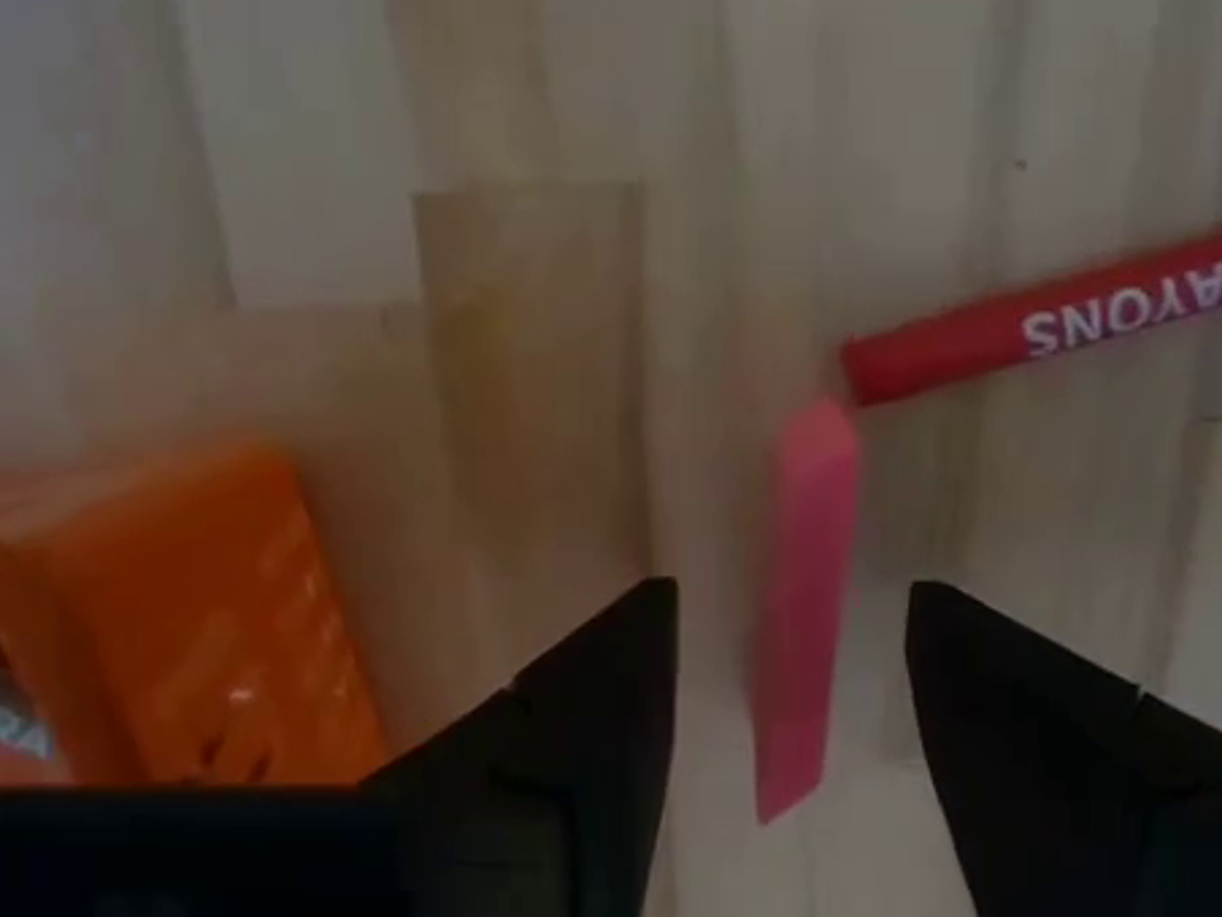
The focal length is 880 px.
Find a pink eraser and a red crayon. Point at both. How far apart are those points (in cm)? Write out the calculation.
Pink eraser: pixel (804, 604), depth ≈ 11.5 cm
Red crayon: pixel (1212, 269), depth ≈ 9.9 cm
Gap across the image ≈ 6.1 cm
Depth gap = 11.5 - 9.9 = 1.6 cm
Distance = √(gap across the image² + depth gap²) = √(6.1² + 1.6²) = 6.3 cm
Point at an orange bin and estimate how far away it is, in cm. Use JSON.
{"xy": [117, 618], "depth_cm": 7.0}
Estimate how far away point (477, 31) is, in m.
0.094
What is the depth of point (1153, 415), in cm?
10.9
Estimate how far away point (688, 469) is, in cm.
11.1
